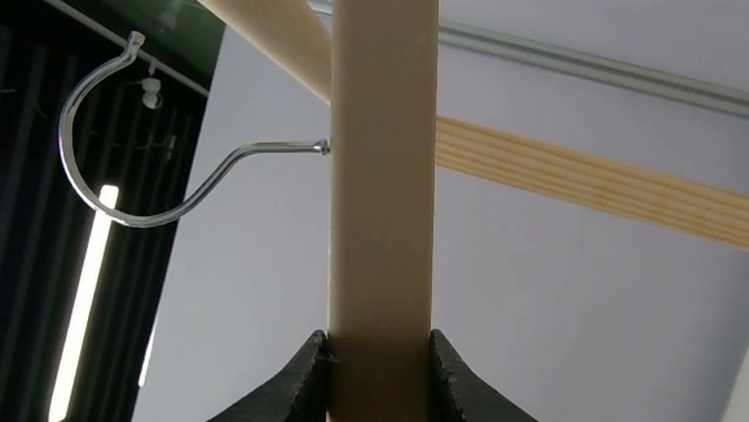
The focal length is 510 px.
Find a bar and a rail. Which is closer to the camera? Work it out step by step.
Bar: at (383, 210), depth ≈ 13.0 cm
Rail: at (600, 177), depth ≈ 46.4 cm
Depths: 13.0 < 46.4
Answer: bar
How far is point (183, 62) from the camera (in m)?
2.306
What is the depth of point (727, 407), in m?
0.725
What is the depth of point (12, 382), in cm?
214.8
